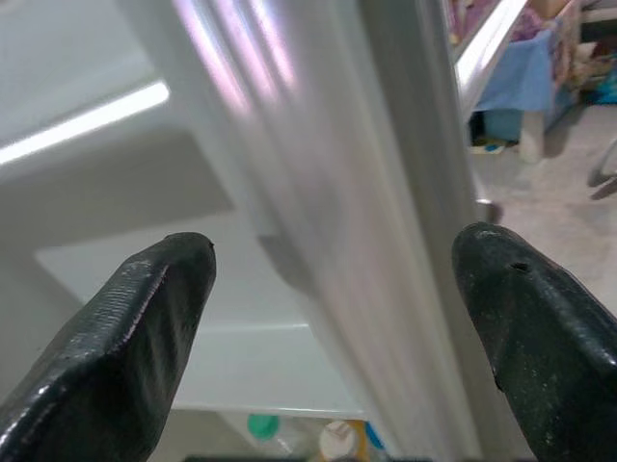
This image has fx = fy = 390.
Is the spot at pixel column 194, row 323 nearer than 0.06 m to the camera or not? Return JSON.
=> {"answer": false}
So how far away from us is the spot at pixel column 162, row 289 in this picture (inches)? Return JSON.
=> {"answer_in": 2.8}
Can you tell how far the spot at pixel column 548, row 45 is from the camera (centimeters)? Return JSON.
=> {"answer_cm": 108.5}
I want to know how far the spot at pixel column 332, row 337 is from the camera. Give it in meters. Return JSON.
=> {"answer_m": 0.160}
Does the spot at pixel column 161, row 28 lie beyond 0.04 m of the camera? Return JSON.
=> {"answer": true}
